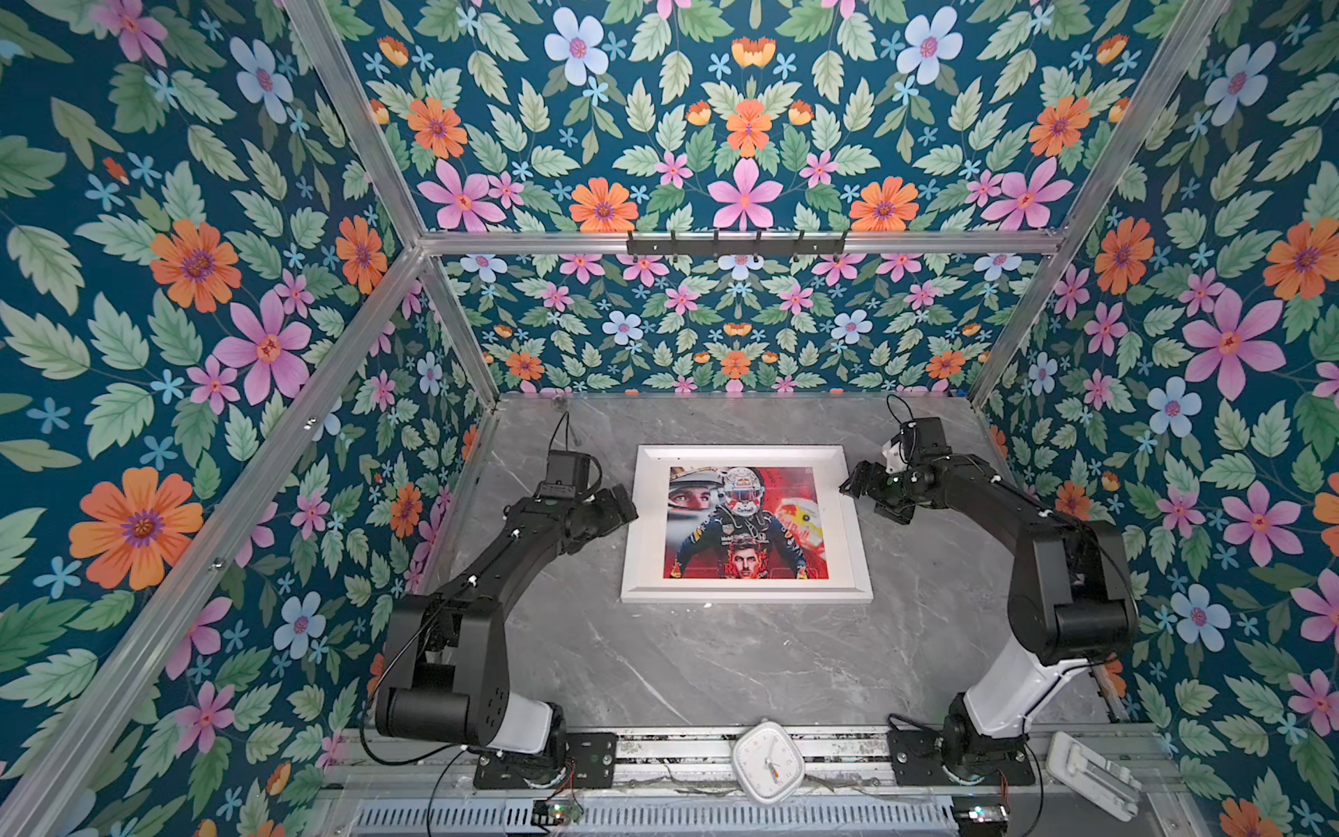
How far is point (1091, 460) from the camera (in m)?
0.913
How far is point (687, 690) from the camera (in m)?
0.821
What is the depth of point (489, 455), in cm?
113.3
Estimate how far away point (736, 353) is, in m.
1.168
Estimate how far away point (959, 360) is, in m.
1.190
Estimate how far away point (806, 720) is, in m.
0.791
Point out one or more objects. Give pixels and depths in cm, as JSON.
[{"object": "white plastic holder", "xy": [1072, 762], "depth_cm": 72.8}]
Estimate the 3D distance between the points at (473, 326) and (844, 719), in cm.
104.3
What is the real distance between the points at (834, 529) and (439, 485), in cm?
81.0
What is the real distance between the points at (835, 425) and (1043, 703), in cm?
68.5
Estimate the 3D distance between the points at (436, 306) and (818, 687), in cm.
101.0
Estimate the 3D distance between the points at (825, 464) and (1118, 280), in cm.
58.2
